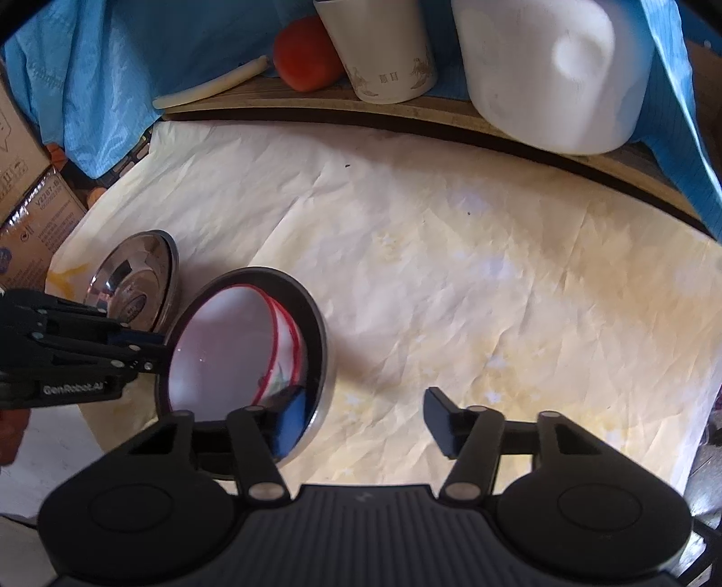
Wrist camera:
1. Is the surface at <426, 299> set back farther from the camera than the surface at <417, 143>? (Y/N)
N
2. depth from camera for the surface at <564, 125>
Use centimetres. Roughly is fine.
12 cm
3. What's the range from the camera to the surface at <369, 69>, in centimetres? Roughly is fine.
18 cm
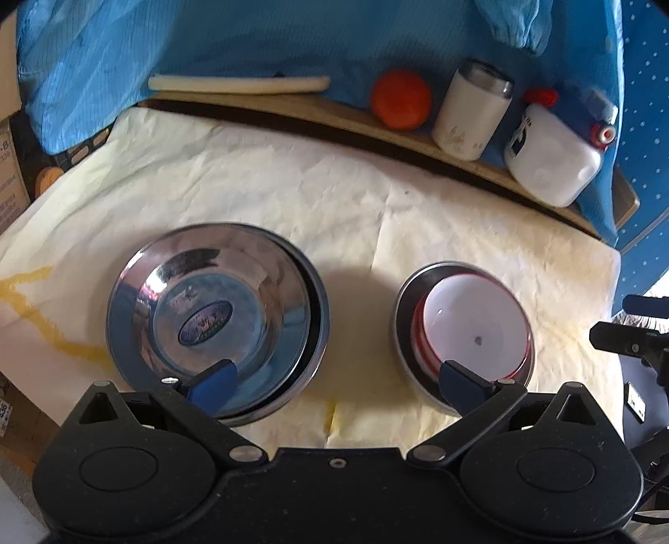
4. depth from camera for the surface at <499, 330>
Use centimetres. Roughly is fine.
21 cm
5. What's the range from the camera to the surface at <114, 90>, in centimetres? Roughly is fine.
25 cm
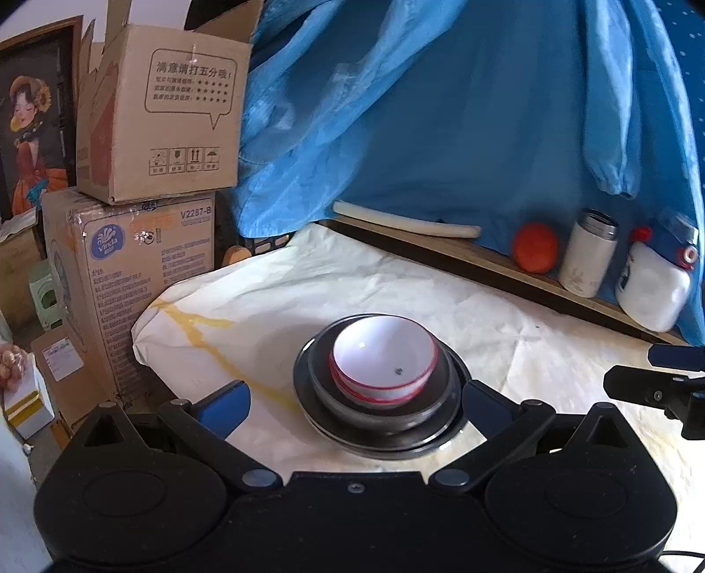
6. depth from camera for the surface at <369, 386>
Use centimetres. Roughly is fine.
24 cm
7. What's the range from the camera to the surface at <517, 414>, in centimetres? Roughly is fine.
10 cm
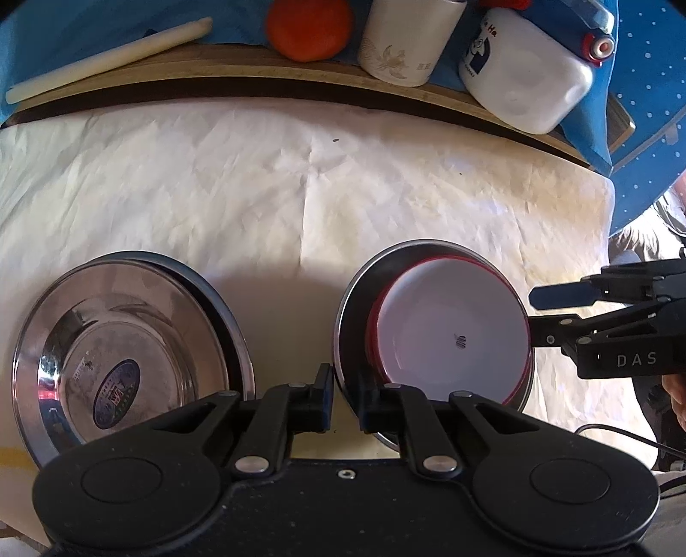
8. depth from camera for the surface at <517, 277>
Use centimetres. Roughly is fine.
25 cm
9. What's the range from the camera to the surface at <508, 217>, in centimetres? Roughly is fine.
27 cm
